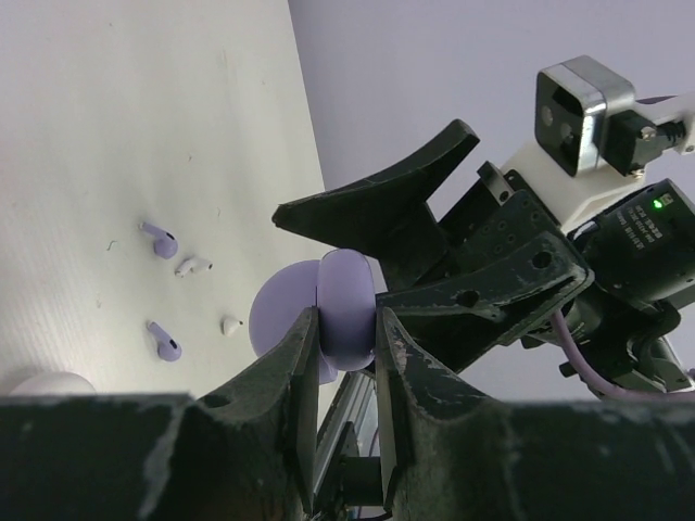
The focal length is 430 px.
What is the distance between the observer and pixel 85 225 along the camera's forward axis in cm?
25.0

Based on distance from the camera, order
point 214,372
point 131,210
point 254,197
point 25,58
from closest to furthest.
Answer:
point 25,58, point 131,210, point 214,372, point 254,197

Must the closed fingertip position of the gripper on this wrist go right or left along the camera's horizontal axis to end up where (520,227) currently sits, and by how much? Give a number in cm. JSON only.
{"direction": "right", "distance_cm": 8.1}

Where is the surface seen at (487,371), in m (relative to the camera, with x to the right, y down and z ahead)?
(0.257, 0.218, 0.819)

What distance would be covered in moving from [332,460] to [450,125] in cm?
48.6

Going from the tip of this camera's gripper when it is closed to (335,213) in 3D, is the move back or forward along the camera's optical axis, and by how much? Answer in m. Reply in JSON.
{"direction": "forward", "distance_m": 0.095}

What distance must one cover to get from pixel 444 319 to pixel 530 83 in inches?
25.41

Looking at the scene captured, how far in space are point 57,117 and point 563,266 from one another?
0.908 feet

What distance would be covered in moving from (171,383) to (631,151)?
309 millimetres

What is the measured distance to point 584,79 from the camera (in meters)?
0.184

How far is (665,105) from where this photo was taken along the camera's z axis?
17.3 centimetres

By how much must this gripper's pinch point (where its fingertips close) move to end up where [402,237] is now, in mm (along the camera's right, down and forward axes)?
(32, -33, 115)

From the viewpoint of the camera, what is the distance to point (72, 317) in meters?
0.233

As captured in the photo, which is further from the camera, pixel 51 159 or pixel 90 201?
pixel 90 201

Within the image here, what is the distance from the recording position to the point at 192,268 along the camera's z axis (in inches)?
13.50

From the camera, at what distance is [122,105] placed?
0.959ft

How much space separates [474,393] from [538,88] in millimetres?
180

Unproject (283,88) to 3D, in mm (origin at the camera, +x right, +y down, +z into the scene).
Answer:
(-102, -248, 612)

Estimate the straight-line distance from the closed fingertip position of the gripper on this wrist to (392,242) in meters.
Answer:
0.126

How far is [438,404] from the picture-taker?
0.231ft

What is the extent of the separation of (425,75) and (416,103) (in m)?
0.048

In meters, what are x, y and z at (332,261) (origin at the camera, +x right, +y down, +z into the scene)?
(-0.008, 0.001, 0.150)

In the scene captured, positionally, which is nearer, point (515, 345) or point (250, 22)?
point (250, 22)

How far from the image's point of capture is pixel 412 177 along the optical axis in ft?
0.783

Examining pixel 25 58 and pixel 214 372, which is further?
pixel 214 372

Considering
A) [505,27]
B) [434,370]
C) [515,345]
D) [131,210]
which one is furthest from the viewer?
[515,345]

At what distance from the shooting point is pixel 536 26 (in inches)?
26.54
